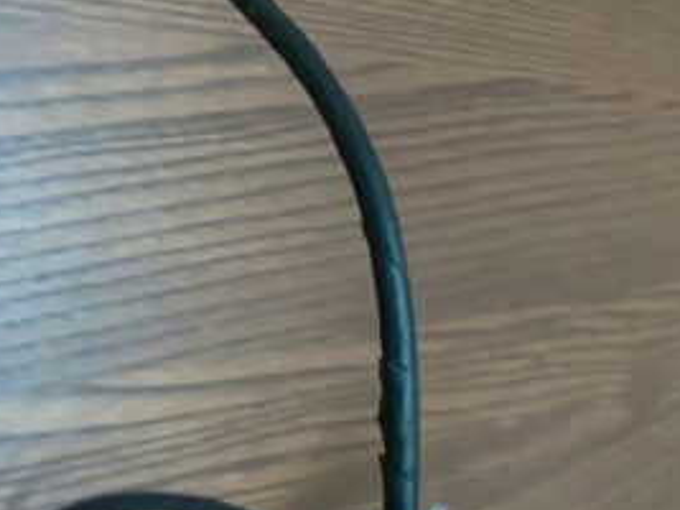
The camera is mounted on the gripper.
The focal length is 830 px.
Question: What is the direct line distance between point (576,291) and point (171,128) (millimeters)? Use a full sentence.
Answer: Measured in 3D, the distance from point (576,291) to point (171,128) is 242 millimeters.

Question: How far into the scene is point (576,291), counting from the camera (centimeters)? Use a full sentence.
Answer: The depth of point (576,291) is 44.0 centimeters.

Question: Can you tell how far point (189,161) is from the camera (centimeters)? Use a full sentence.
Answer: Point (189,161) lies at roughly 30.7 centimeters from the camera.

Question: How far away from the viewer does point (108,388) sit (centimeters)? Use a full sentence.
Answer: The distance between the lens and point (108,388) is 28.0 centimeters.

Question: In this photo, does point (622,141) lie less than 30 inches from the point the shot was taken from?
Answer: Yes

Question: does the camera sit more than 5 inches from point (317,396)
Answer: Yes

